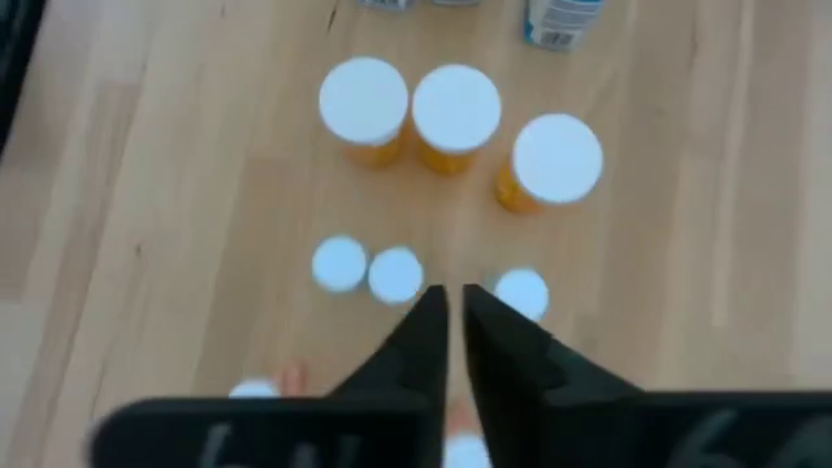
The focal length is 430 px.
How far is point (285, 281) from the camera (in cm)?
26.7
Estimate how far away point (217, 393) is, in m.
0.30
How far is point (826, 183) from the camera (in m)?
0.28
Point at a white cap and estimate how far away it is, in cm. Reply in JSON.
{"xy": [458, 105], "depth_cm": 20.5}
